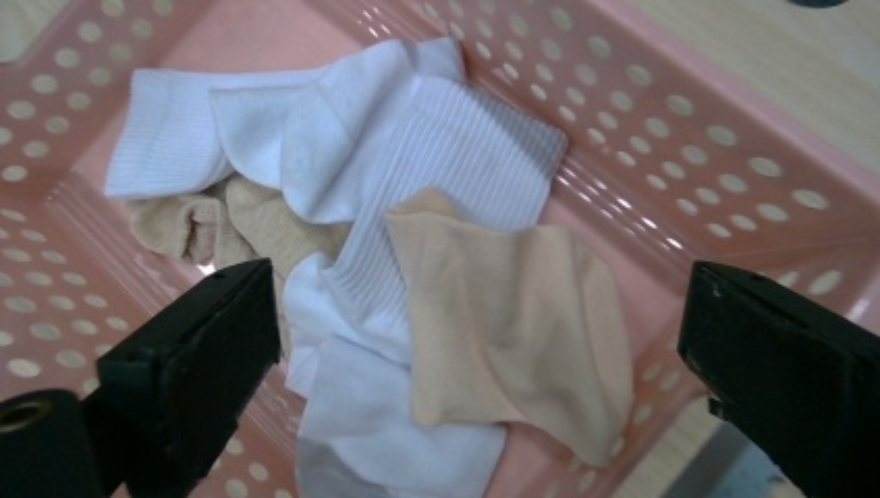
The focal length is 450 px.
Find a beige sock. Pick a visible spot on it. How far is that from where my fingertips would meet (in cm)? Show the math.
Where the fingertips would meet: pixel (474, 283), depth ≈ 11.2 cm
Beige sock: pixel (521, 343), depth ≈ 16.1 cm
Ahead = object depth - fingertip depth = 16.1 - 11.2 = 4.9 cm
Right of the fingertips ≈ 2.1 cm
Down from the fingertips ≈ 2.5 cm
Total distance = sqrt(ahead^2 + right^2 + down^2) = sqrt(4.9^2 + 2.1^2 + 2.5^2) = 5.9 cm
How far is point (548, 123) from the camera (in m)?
0.201
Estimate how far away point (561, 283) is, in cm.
16.3
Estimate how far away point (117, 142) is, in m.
0.227
